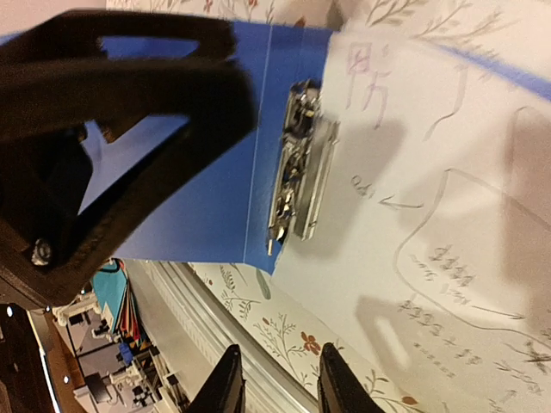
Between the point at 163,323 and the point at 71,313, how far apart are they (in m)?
0.973

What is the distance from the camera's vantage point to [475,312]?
96 millimetres

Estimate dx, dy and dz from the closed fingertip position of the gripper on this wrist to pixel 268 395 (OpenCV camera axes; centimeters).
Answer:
(-1.0, 14.6, 17.0)

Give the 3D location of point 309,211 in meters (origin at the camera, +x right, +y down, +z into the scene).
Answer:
(0.017, 0.003, 0.154)

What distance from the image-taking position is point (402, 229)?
11.7cm

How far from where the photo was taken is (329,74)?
12.6cm

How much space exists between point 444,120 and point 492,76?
0.083 ft

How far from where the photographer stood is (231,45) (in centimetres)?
10.4

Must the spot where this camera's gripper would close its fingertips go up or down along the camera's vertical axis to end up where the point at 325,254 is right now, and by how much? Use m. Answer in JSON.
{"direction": "up", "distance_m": 0.027}

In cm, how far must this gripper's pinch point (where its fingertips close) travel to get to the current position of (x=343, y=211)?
7.4

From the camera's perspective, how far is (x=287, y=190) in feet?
0.518

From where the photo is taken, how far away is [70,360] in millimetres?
3590

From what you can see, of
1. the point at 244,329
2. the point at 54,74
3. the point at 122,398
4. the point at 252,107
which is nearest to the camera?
the point at 54,74

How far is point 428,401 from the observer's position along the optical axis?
0.121 meters

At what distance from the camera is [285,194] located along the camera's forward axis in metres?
0.159

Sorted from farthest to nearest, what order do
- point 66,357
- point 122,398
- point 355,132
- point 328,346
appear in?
1. point 66,357
2. point 122,398
3. point 355,132
4. point 328,346

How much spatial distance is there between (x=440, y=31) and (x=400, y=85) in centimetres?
2.8

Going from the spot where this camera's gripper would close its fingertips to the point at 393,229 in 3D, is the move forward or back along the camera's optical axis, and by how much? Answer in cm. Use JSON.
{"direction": "forward", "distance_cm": 2.7}

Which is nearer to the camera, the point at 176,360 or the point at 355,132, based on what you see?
the point at 355,132

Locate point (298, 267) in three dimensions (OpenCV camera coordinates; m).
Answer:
(0.013, 0.037, 0.173)

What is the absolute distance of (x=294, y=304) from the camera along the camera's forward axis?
192mm

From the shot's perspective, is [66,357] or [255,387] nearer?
[255,387]

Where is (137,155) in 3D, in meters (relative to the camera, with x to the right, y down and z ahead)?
(-0.062, -0.022, 0.119)

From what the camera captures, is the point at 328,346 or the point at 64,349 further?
the point at 64,349

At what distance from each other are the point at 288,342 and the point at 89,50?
222 millimetres

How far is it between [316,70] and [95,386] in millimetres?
3863

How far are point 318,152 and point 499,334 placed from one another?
11.8cm
